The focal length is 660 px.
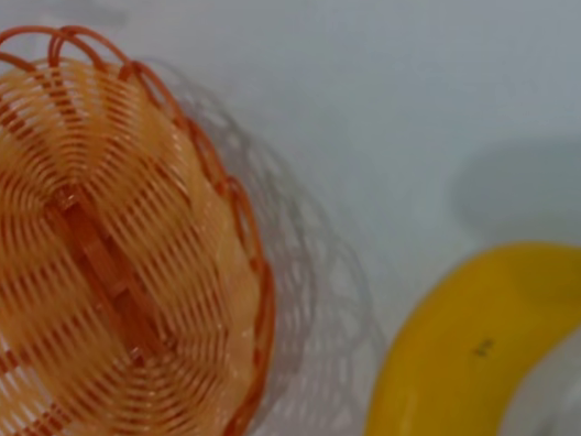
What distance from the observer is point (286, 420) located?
22.5 centimetres

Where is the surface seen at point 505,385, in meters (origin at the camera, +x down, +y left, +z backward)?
(0.051, -0.065, -0.204)

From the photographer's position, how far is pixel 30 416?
0.23 metres

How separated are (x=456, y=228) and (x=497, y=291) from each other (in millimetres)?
40

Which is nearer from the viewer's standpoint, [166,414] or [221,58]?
[166,414]

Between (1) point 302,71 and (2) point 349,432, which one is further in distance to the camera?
(1) point 302,71

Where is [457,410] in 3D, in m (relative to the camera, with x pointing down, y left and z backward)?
(0.055, -0.048, -0.193)

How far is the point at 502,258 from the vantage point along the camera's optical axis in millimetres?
202

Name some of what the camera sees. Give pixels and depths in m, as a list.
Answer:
- basket (99,273): 0.252 m
- banana (461,363): 0.193 m

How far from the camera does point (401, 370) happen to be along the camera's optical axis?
0.635 ft

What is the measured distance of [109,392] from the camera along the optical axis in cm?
23.2

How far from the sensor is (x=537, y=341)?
20.2cm

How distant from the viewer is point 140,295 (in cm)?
24.4

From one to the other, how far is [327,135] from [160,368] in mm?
105

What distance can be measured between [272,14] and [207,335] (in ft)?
0.45

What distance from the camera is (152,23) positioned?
291 millimetres

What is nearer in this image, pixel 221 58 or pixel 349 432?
pixel 349 432
